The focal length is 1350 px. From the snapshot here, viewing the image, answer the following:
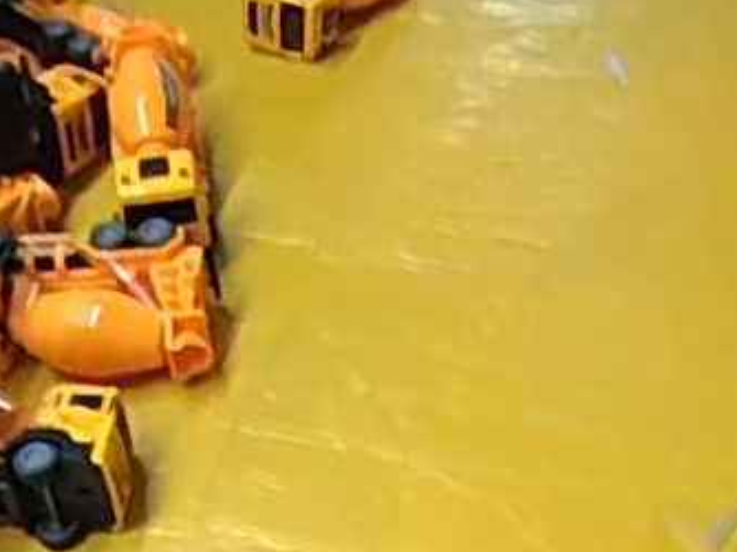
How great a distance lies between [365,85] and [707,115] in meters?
0.156

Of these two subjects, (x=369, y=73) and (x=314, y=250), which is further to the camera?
(x=369, y=73)

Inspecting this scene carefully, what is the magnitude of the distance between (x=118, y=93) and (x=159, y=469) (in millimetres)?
177

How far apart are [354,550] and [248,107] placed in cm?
26.2

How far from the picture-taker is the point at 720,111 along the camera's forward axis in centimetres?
60.0

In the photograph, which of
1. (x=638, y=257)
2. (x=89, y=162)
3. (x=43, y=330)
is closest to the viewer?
(x=43, y=330)

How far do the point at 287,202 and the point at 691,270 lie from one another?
17.0 centimetres

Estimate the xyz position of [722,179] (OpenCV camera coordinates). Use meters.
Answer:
(0.149, -0.040, 0.569)

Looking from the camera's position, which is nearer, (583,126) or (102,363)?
(102,363)

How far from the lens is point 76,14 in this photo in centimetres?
64.6

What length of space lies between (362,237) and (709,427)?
0.530ft

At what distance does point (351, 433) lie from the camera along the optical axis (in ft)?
1.565

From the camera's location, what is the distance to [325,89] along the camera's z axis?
634mm

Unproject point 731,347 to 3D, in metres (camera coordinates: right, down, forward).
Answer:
(0.137, 0.027, 0.504)

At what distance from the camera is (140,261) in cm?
50.2

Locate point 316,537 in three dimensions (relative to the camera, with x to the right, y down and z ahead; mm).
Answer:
(-17, 86, 441)

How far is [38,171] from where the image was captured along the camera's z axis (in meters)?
0.575

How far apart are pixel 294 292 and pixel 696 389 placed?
0.160 m

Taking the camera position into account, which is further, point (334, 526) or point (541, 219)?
point (541, 219)

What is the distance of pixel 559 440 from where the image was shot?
0.466 metres

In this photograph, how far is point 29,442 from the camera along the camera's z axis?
43.7 centimetres

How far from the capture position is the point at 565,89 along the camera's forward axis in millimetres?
625

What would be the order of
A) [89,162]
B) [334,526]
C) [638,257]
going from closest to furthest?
1. [334,526]
2. [638,257]
3. [89,162]
